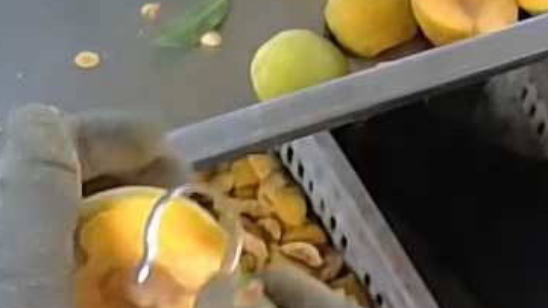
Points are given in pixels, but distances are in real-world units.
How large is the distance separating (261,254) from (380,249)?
4.86 inches

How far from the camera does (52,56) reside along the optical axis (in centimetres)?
53.8

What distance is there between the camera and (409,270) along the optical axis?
0.602m

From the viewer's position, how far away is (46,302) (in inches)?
9.64

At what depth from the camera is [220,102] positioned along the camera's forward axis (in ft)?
1.717

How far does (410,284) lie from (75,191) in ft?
1.258

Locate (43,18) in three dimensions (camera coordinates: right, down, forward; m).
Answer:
(-0.151, -0.088, 0.546)

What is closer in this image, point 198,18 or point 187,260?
point 187,260

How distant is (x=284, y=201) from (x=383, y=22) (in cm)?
23.2

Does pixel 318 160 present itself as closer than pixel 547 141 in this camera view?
Yes

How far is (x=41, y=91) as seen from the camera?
0.528 metres

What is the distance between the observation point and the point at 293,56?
20.24 inches

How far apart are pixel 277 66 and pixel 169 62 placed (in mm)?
70

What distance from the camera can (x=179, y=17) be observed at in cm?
53.9

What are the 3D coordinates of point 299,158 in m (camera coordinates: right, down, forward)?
(0.021, 0.003, 0.700)

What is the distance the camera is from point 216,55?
530 millimetres

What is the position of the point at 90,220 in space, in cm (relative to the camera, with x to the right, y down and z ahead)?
(-5.7, 2.0, 26.2)

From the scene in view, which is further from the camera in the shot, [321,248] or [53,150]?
[321,248]

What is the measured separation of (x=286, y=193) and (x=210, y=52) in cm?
21.2

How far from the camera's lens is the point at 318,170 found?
66.0 centimetres

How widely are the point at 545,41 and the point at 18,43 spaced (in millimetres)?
323

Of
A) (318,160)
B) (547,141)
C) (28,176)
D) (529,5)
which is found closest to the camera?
(28,176)

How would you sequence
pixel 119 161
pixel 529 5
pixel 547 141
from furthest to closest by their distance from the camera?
pixel 547 141, pixel 529 5, pixel 119 161
